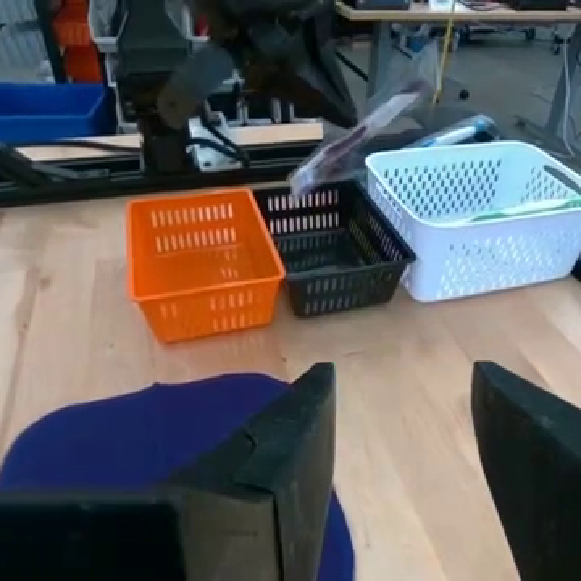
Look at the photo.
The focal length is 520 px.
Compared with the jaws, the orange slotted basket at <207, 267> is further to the left in the image.
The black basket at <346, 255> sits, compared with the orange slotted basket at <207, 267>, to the right in the photo.
